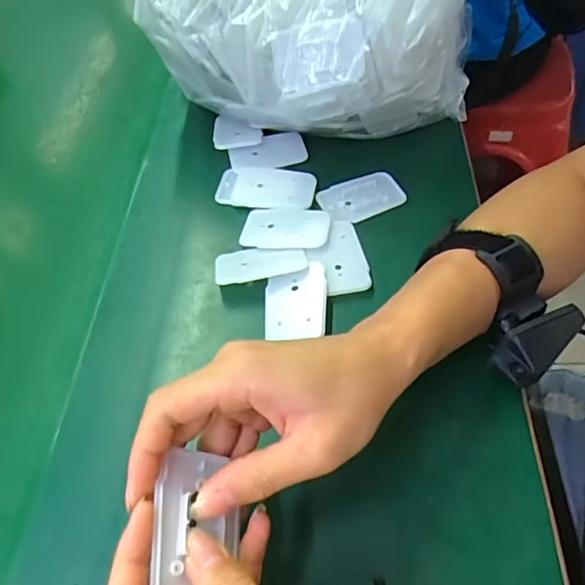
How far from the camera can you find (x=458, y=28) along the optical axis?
0.403 metres

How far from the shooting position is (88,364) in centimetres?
35.4

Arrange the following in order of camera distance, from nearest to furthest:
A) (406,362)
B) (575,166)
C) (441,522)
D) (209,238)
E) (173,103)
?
(406,362)
(441,522)
(575,166)
(209,238)
(173,103)

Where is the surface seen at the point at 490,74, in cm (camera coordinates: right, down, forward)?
(31.8, -35.1, 82.4)

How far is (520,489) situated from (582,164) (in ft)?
0.726

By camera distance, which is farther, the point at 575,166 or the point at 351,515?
the point at 575,166

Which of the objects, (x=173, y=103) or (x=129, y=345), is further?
(x=173, y=103)

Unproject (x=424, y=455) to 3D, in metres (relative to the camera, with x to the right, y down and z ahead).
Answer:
(0.081, 0.100, 0.312)

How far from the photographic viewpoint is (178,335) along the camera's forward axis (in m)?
0.367

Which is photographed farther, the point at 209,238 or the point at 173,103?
the point at 173,103

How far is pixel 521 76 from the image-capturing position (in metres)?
0.889

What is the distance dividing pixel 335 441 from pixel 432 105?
33.5cm

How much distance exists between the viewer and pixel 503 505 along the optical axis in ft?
0.939

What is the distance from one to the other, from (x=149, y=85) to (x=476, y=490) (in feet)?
1.681

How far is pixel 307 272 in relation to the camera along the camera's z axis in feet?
1.233

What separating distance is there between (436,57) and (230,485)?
0.352m

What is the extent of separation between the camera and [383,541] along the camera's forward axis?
287mm

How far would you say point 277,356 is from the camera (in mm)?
235

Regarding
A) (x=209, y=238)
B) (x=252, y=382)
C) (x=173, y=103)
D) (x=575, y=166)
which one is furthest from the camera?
(x=173, y=103)

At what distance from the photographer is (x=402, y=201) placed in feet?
1.409

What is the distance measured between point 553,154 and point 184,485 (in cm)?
103.4

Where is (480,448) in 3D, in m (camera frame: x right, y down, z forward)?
(0.113, 0.093, 0.307)

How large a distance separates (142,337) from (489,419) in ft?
0.787
